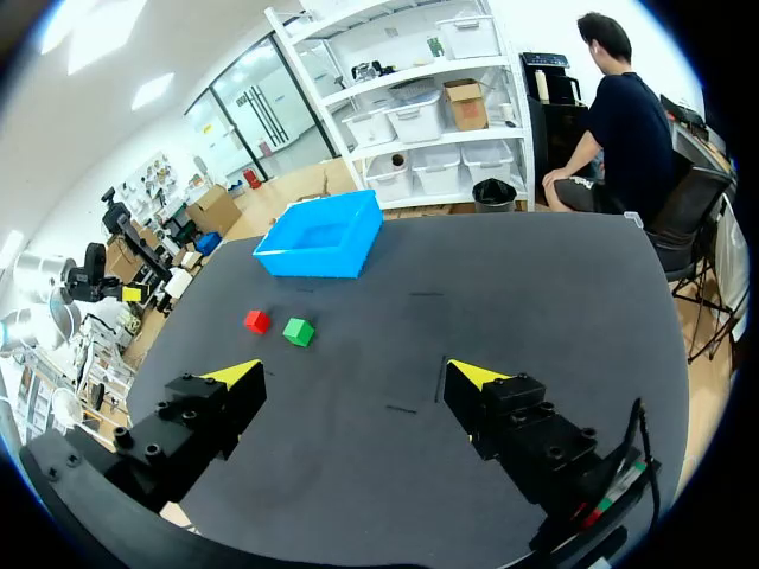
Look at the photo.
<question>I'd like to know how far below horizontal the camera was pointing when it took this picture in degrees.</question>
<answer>45 degrees.</answer>
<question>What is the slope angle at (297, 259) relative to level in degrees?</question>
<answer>85 degrees.</answer>
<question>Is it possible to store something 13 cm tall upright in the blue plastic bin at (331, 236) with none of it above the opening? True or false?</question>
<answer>False.</answer>
